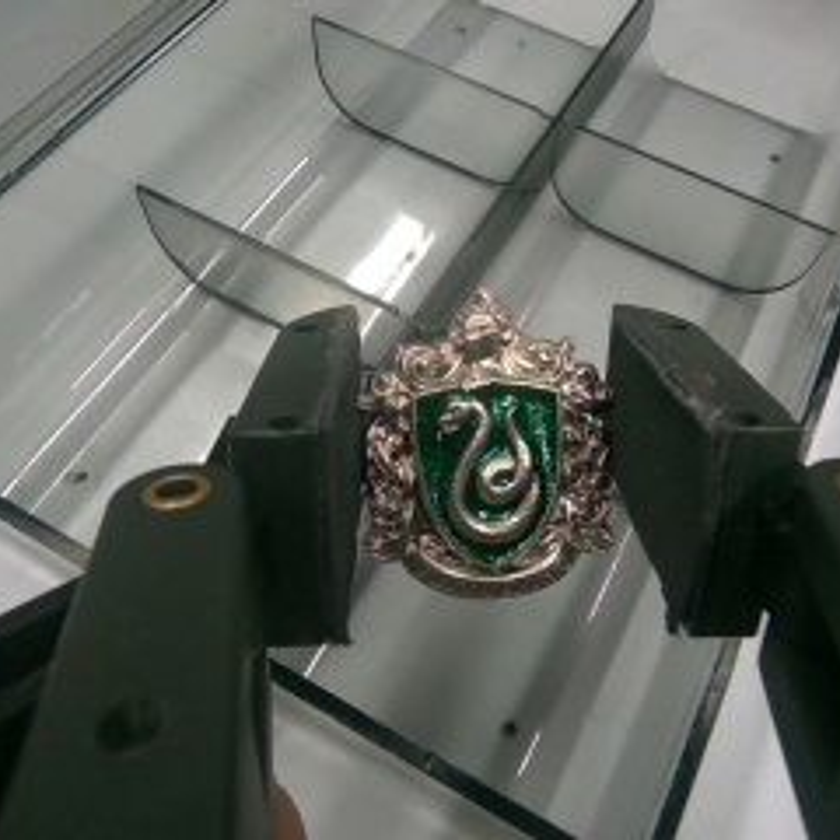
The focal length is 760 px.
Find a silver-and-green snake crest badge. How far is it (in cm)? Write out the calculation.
Location: (488, 446)
Edges: (370, 448), (605, 440)
Size in pixels = sqrt((605 - 370)**2 + (448 - 440)**2) = 235 px
Physical size ~ 3.0 cm
Depth = focal length * physical size / size in pixels = 760 * 3.0 / 235 = 9.7 cm
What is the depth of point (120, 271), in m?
0.160
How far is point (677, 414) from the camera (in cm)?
7.9
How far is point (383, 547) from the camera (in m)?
0.096
